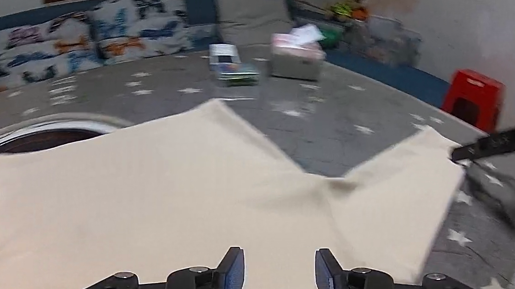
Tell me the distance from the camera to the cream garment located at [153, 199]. 259 mm
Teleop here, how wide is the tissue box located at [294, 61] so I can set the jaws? 60 mm
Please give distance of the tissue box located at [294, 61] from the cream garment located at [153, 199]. 380 mm
